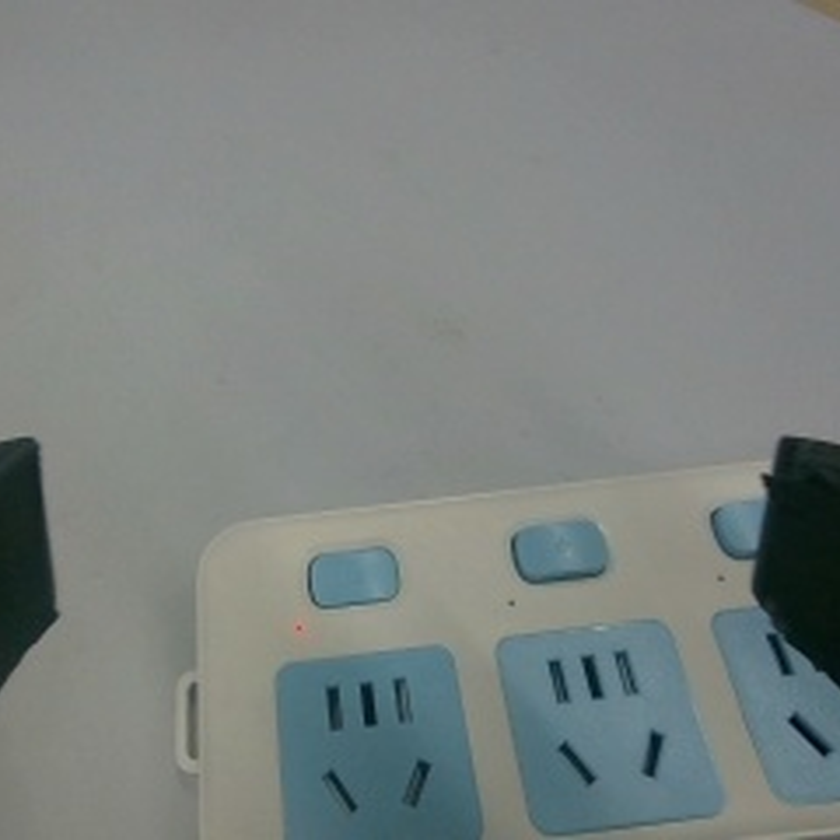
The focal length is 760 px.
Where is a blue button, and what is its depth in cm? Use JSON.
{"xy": [561, 551], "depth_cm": 15.3}
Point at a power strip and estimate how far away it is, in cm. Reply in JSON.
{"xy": [498, 666], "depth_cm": 14.3}
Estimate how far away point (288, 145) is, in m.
0.272
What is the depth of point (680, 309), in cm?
22.4
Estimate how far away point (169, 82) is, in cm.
29.6
